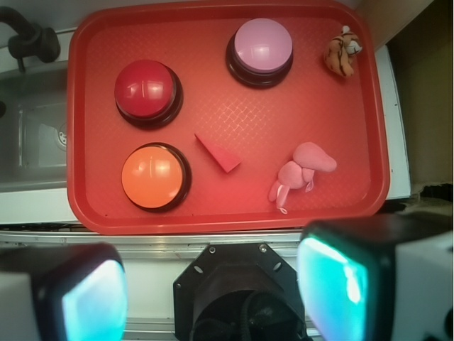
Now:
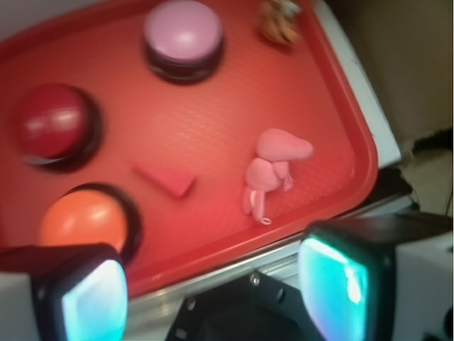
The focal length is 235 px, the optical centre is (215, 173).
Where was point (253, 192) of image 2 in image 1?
[281, 185]
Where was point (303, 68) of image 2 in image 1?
[350, 100]
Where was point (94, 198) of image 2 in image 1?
[163, 155]
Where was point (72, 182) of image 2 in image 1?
[149, 139]
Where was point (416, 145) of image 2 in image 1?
[424, 190]
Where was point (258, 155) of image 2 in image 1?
[293, 159]
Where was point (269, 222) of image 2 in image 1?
[286, 212]
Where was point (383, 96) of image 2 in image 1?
[410, 142]
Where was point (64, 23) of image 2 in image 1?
[170, 10]
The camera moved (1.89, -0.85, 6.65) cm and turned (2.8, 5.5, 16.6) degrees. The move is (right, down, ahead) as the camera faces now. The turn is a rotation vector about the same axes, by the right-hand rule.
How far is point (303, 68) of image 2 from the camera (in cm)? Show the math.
Match in image 1: (350, 100)
Lens distortion: too large to triangulate
Depth ≈ 26.1 cm
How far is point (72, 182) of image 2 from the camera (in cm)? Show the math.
Match in image 1: (149, 139)
Lens distortion: small
With the camera's turn undone = (149, 139) rotated by (-2.8, -5.5, -16.6) degrees = (119, 174)
Shift in x = 119 − 72 = 47 px
Pixels from centre = 119 − 215 = -96 px
Depth = (focal length × move right − pixels from centre × move ahead) / shift = (235 × 1.89 − (-96) × 6.65) / 47 = (444.15 − (-638.4)) / 47 = 1082.55 / 47 = 23.0 cm
